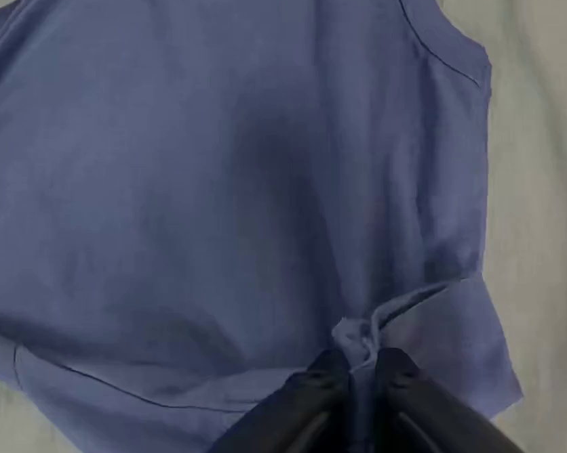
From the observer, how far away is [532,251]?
0.121 m

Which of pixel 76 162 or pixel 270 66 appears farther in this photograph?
pixel 76 162

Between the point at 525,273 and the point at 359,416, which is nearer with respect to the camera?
the point at 359,416

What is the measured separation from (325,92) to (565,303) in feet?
0.444

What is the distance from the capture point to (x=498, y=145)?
0.441ft

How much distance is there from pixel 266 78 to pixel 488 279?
137 millimetres

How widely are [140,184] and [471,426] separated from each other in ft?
0.595

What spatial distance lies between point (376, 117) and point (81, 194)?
0.166 m

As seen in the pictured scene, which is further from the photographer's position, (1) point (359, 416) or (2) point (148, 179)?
(2) point (148, 179)

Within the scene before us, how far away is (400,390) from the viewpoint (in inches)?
3.18

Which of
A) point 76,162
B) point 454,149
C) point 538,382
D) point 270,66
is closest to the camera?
point 538,382

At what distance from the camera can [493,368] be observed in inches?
4.66

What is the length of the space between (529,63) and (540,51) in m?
0.010

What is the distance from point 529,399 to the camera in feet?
0.357

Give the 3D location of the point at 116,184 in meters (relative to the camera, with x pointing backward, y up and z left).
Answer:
(-0.198, 0.021, 0.091)

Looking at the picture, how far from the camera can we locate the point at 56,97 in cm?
22.2

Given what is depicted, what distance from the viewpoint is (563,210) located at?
0.388 ft

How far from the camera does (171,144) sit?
0.192m

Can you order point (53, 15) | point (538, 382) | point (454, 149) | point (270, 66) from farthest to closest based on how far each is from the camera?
point (53, 15), point (270, 66), point (454, 149), point (538, 382)

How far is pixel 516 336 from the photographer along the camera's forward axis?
11.6cm

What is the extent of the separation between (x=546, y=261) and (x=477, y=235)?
0.093ft

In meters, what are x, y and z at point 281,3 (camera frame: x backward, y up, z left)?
(-0.186, 0.119, 0.006)

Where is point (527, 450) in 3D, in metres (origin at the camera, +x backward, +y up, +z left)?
(-0.104, -0.084, -0.082)
